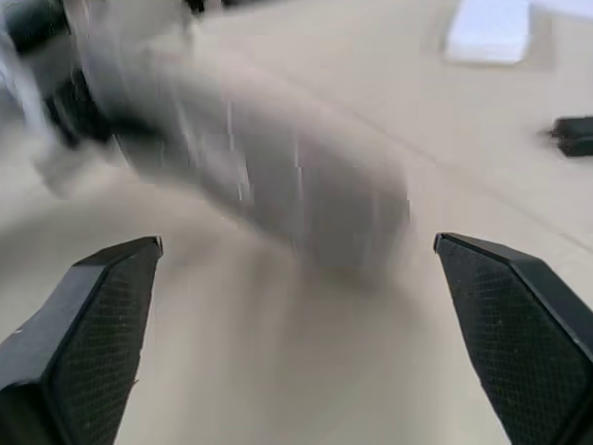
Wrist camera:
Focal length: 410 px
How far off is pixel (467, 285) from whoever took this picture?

Approximately 91mm

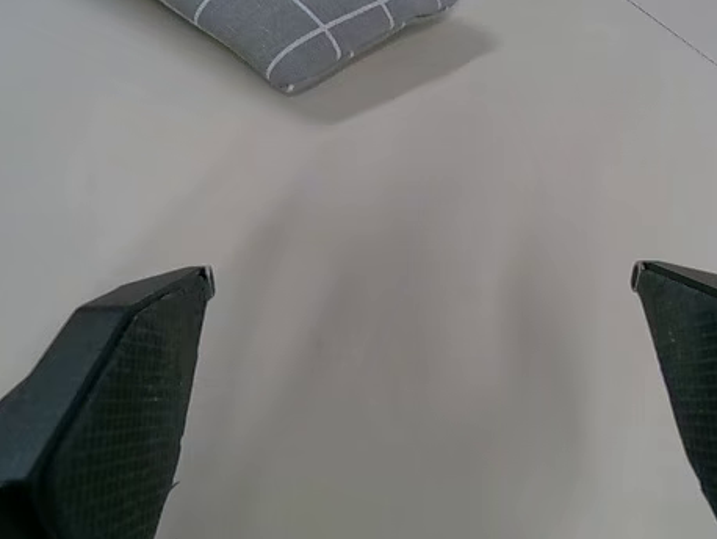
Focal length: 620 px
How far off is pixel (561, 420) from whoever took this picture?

Approximately 157mm

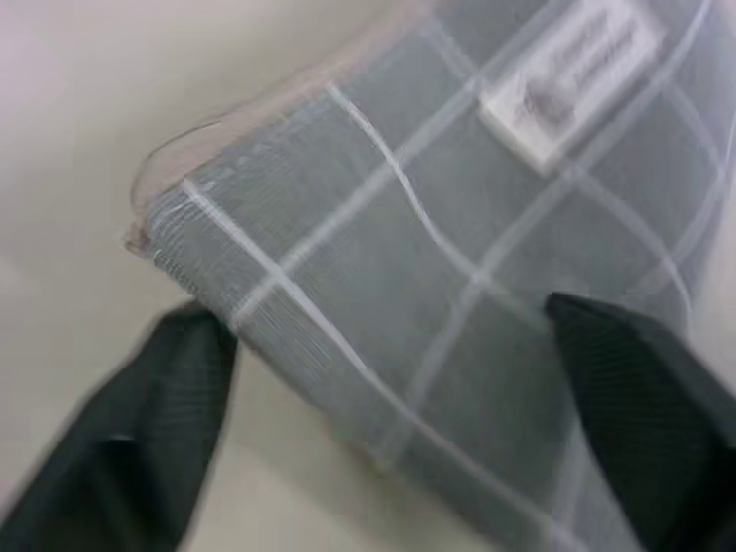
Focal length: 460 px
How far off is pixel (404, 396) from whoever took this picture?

Approximately 87mm

